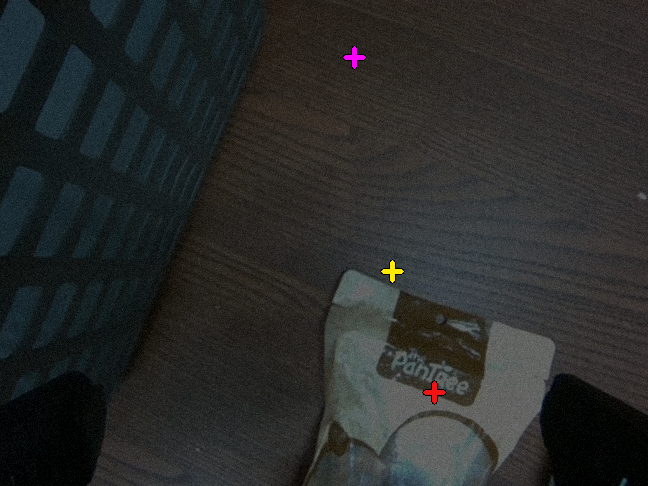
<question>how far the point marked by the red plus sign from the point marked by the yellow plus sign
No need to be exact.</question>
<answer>about 3 in</answer>
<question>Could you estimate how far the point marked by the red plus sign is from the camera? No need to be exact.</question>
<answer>about 12 in</answer>
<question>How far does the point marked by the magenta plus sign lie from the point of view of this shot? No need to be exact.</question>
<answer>about 13 in</answer>
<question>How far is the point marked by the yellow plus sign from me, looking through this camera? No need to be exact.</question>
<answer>about 13 in</answer>
